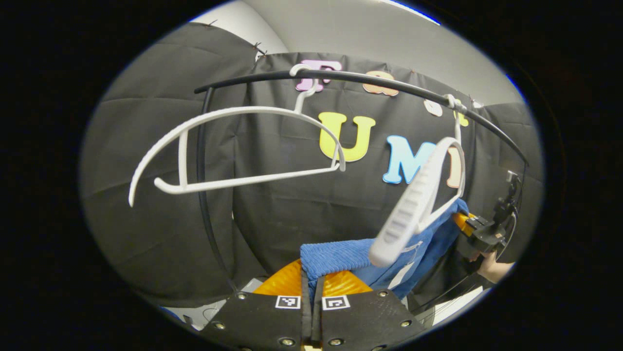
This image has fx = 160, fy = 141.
> Compare the depth of the point at [302, 165] and the black rail at [369, 78]. Which is farther?
point at [302, 165]
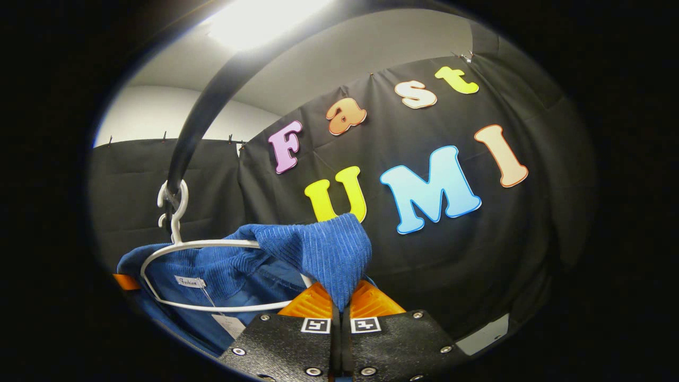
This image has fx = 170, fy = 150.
> Compare the depth of the point at [467, 189] and the point at [365, 197]. Which is farther?
point at [365, 197]
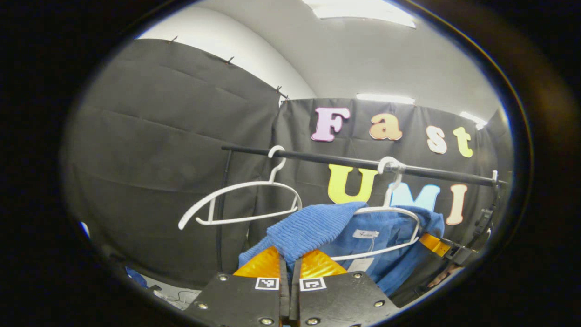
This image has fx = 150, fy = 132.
> Compare the depth of the point at [168, 159] and the black rail at [345, 161]. Which is farther?
point at [168, 159]
